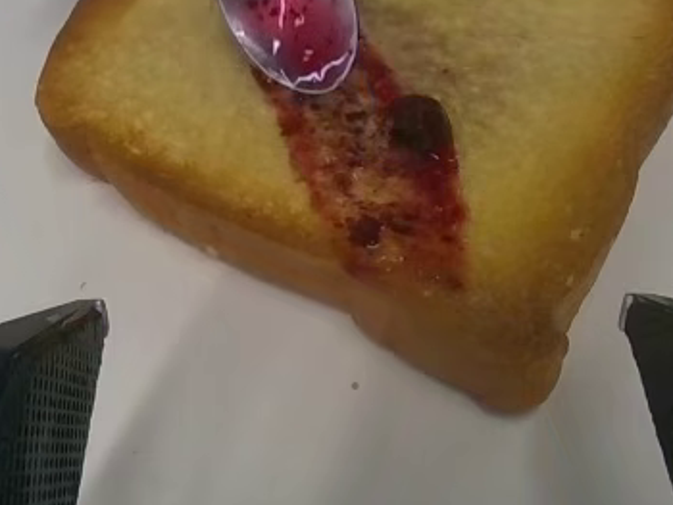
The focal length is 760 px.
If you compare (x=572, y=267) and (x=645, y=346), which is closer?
(x=645, y=346)

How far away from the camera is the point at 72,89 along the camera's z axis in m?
0.173

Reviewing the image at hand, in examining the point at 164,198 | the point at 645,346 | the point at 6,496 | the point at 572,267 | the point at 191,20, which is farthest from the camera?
the point at 191,20

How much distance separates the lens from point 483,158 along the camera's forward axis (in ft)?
0.478

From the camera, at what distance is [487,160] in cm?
14.6

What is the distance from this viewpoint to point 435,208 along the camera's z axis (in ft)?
0.460

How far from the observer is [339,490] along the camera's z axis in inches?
5.27

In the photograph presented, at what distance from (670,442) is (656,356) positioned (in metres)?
0.010

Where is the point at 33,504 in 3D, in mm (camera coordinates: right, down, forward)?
(-31, 26, 76)

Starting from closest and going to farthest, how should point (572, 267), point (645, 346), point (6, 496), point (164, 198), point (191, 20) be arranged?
point (6, 496) → point (645, 346) → point (572, 267) → point (164, 198) → point (191, 20)

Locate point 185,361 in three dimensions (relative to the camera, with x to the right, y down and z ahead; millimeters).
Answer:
(-30, 22, 151)

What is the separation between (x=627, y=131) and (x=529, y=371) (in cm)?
5.4

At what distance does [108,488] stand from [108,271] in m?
0.048

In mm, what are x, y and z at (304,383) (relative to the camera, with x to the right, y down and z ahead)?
(-6, 25, 146)

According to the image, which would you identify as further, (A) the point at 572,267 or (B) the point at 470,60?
(B) the point at 470,60

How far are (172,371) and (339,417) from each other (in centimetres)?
3.5

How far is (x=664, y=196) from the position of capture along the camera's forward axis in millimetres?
163

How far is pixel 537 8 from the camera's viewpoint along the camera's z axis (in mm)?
168

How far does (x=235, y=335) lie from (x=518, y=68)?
0.259 ft

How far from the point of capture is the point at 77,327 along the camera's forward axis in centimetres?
8.9

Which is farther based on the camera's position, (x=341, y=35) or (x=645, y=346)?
(x=341, y=35)

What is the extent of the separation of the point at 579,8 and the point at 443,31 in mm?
29

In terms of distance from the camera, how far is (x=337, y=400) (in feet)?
0.471
